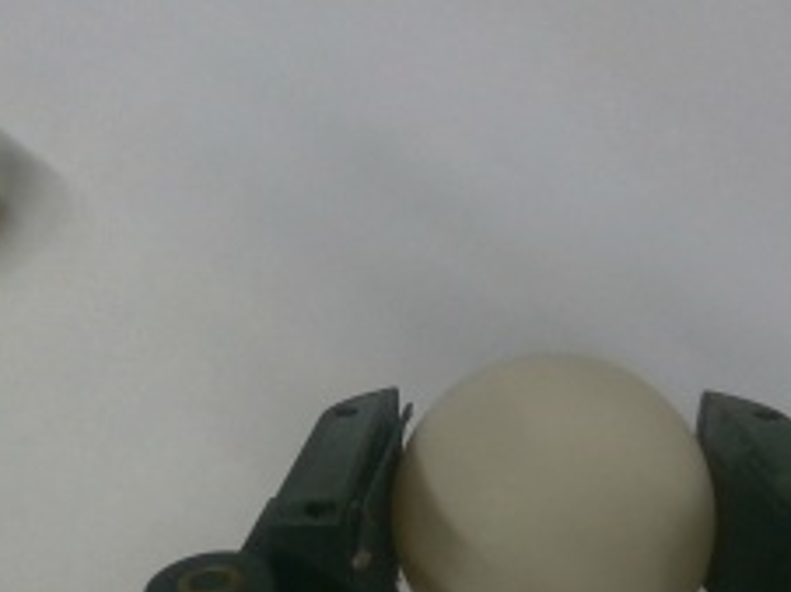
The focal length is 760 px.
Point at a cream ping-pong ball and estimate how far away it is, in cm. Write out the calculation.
Pixel: (547, 513)
Endpoints: (393, 516), (712, 516)
Size in the image = 712 − 393 = 319 px
Real size ≈ 3.7 cm
Distance = focal length × real size ÷ size in the image = 760 × 3.7 ÷ 319 = 8.8 cm
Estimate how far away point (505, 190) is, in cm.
21.4
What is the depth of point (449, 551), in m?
0.09
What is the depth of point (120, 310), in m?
0.20
